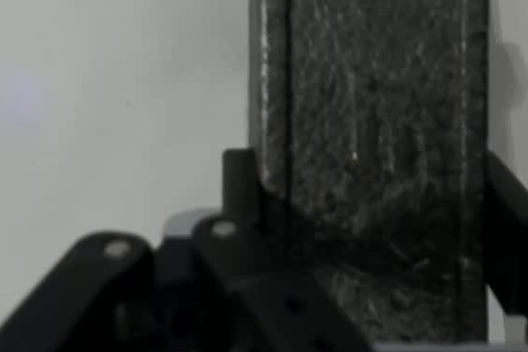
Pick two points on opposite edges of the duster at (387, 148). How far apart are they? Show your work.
True span ≈ 5.1 cm
Opposite edges: (252, 148), (486, 148)
Span in the image = 486 - 252 = 234 px
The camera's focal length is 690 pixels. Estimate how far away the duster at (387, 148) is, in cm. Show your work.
Distance from the camera = focal length · true span / span in the image = 690 · 5.1 / 234 = 15.0 cm
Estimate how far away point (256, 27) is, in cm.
15.4
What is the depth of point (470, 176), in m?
0.149
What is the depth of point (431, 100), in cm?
15.1
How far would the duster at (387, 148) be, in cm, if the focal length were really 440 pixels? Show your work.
Distance from the camera = focal length · true span / span in the image = 440 · 5.1 / 234 = 9.6 cm
